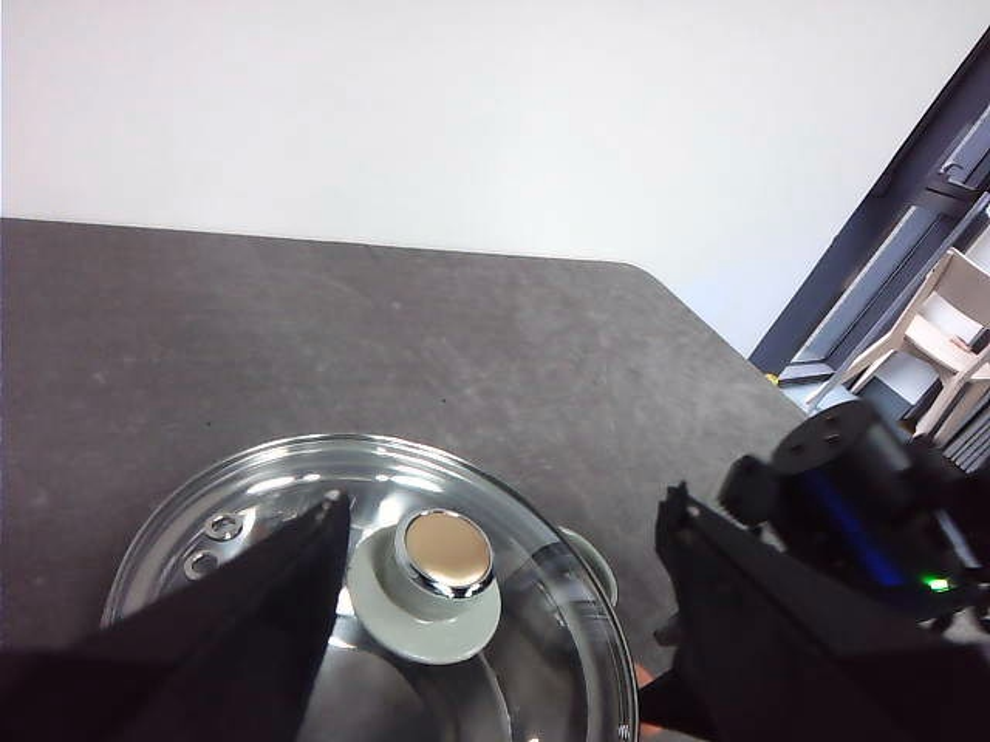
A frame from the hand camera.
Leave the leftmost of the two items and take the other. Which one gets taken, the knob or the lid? the knob
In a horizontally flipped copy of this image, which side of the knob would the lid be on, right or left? right
